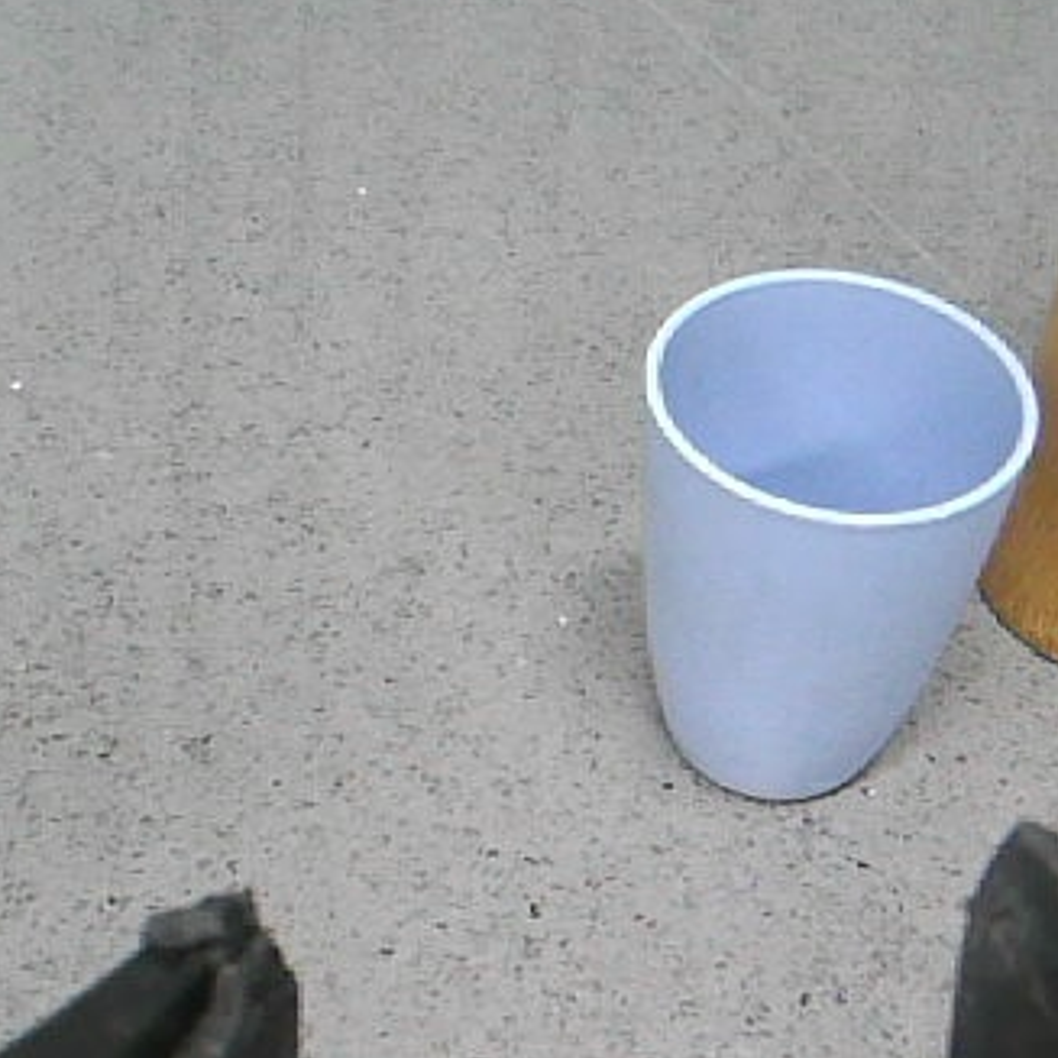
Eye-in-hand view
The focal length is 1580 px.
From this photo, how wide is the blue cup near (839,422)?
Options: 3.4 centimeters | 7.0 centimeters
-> 7.0 centimeters
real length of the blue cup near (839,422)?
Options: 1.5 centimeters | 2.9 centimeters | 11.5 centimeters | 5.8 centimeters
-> 11.5 centimeters
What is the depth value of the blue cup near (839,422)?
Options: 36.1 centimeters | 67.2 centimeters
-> 36.1 centimeters
